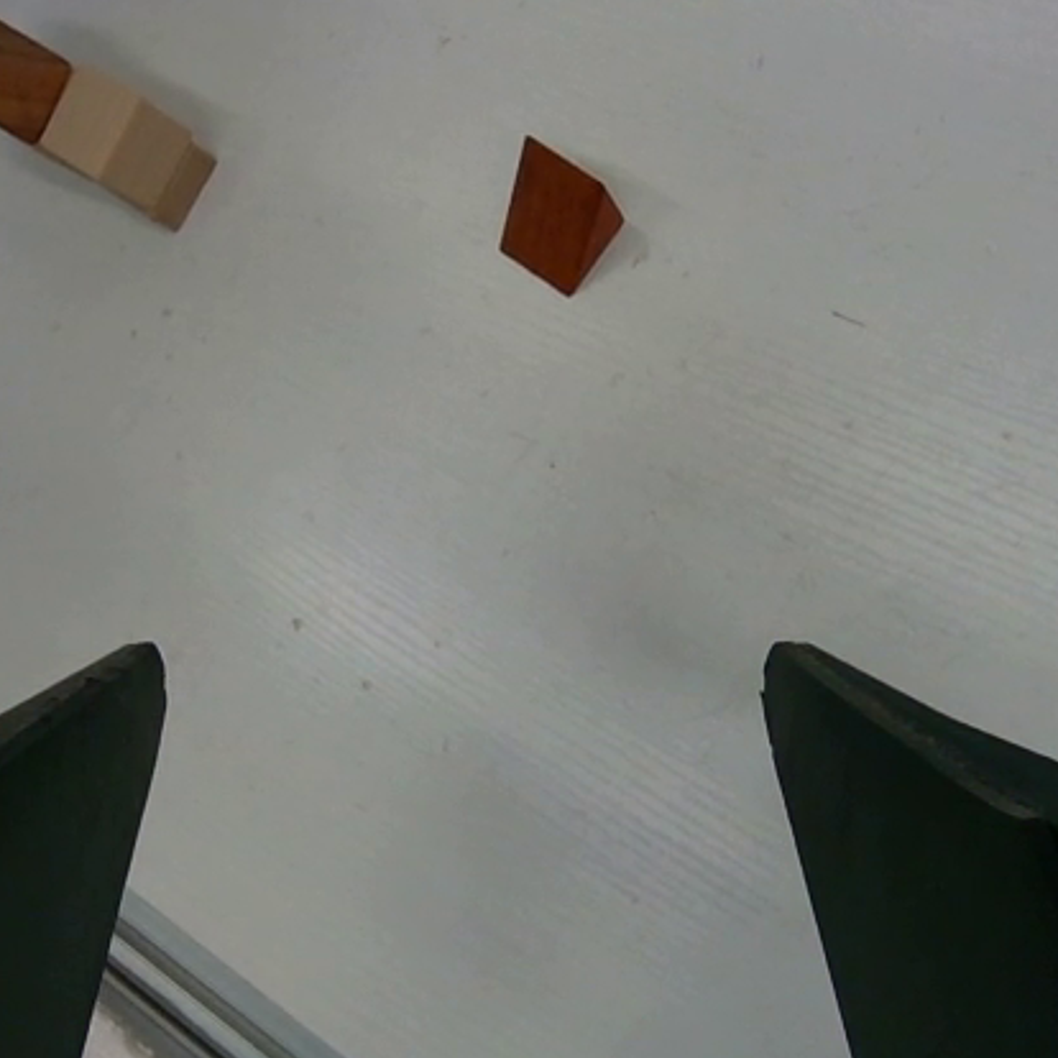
the wedge width: 3.2 centimetres
the wedge distance to camera: 29.1 centimetres
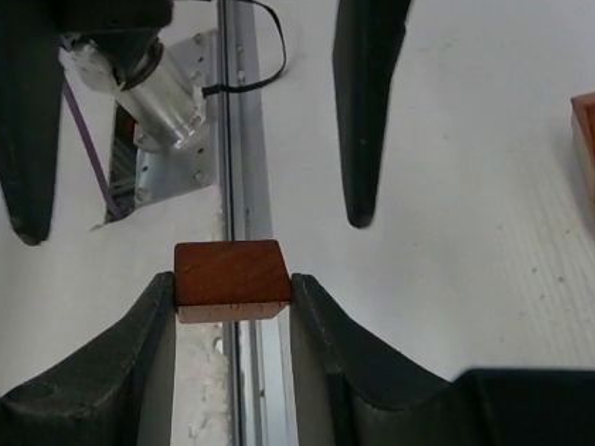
the reddish-brown block width: 3.0 centimetres
the reddish-brown block distance to camera: 14.6 centimetres
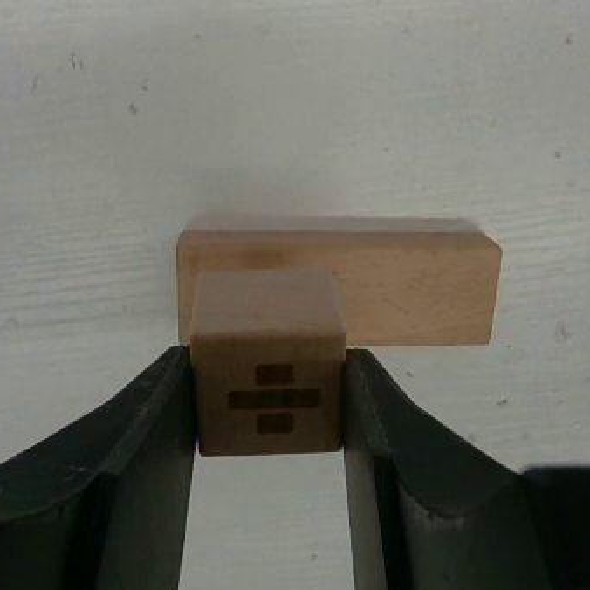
the cube width: 2.9 centimetres
the cube distance to camera: 13.1 centimetres
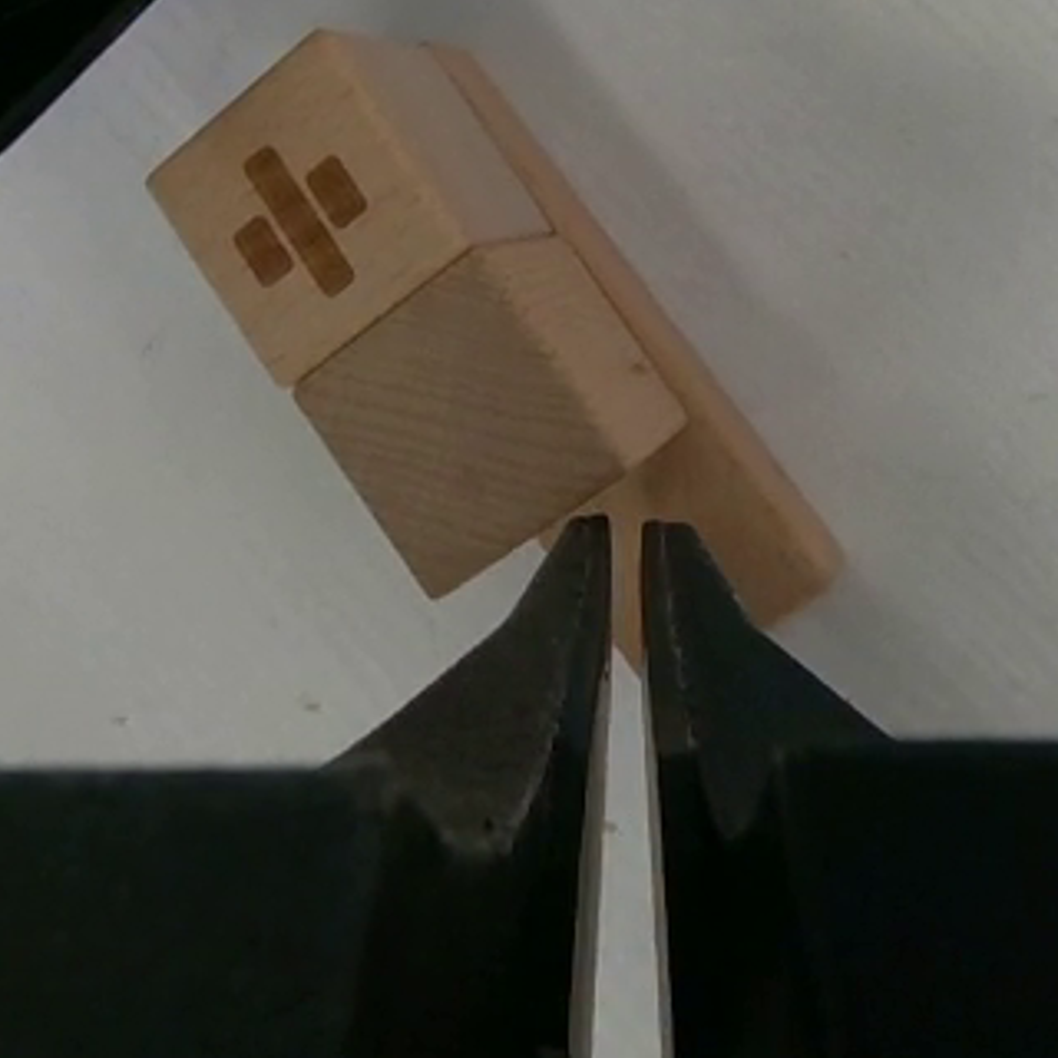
the plain cube width: 3.8 centimetres
the wood block tower distance to camera: 14.3 centimetres
